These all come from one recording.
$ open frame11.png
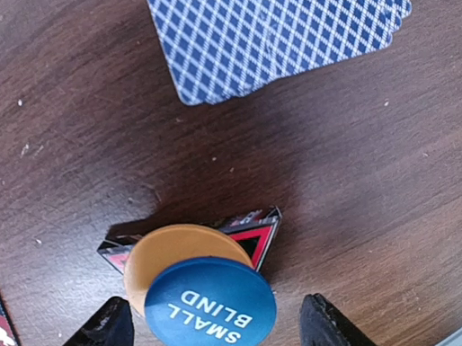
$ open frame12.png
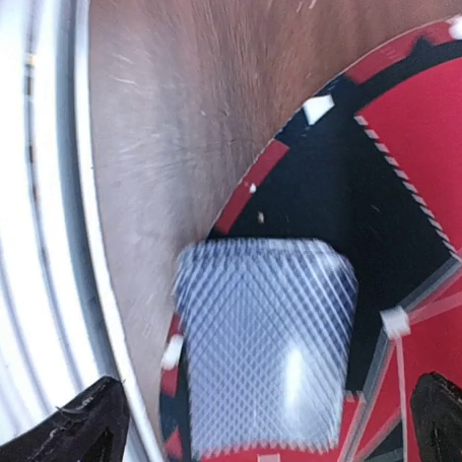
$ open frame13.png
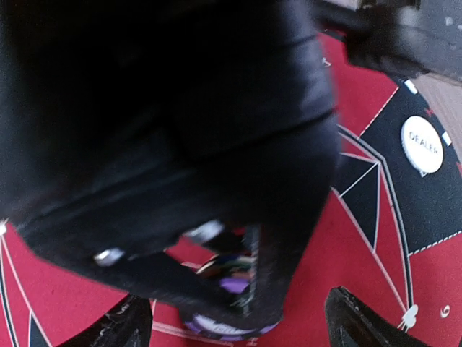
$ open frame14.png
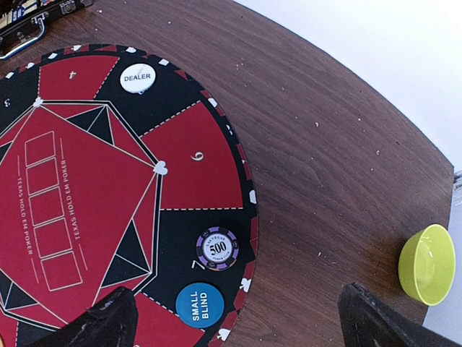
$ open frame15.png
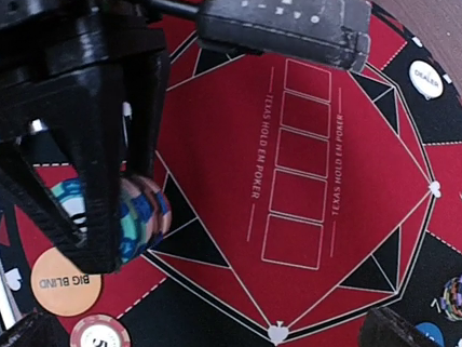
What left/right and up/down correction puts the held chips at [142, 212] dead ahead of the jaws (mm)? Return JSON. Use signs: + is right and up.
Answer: {"right_mm": -25, "up_mm": 5}
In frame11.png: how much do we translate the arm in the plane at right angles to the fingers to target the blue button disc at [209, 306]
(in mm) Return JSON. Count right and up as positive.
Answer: {"right_mm": -2, "up_mm": 6}
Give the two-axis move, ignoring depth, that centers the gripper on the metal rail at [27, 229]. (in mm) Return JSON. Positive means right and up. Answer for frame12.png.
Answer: {"right_mm": -114, "up_mm": 26}
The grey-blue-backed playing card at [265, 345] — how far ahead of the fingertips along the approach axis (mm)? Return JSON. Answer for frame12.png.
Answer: {"estimate_mm": 30}
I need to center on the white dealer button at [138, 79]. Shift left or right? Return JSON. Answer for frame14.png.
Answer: {"estimate": "left"}
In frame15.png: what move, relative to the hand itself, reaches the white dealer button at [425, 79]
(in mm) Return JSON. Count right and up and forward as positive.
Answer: {"right_mm": 244, "up_mm": 10, "forward_mm": 287}
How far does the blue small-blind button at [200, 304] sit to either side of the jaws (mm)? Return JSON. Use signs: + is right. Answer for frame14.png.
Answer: {"right_mm": -36}
